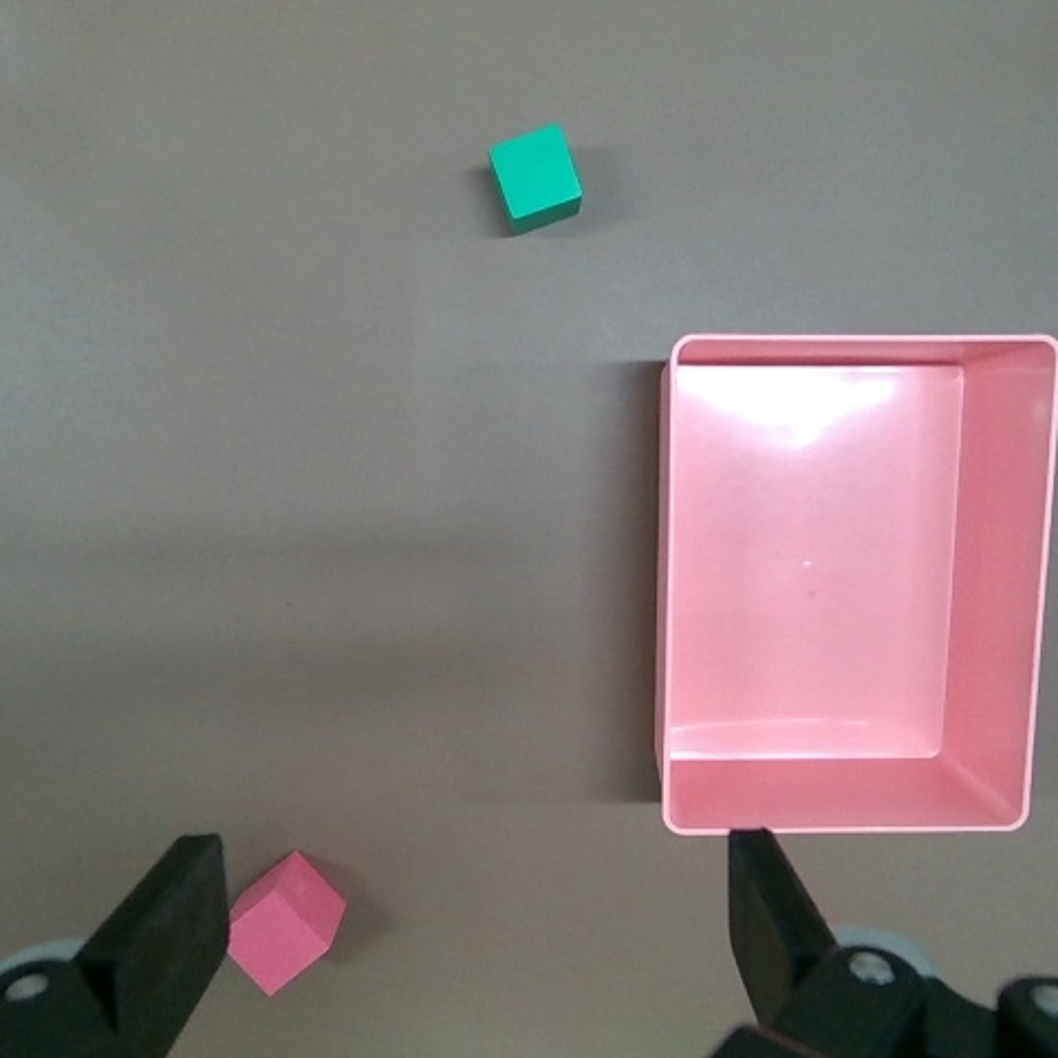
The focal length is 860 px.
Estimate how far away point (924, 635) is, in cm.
63.6
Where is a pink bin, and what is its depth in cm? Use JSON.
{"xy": [860, 483], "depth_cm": 62.2}
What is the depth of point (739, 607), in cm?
63.4
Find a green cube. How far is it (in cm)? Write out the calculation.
Pixel: (536, 175)
Endpoints: (500, 190), (574, 166)
Apparent size = sqrt((574 - 500)^2 + (190 - 166)^2) = 78 px
Physical size: about 5.0 cm
Distance from the camera = focal length * physical size / apparent size = 860 * 5.0 / 78 = 55.1 cm
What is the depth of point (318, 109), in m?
0.591
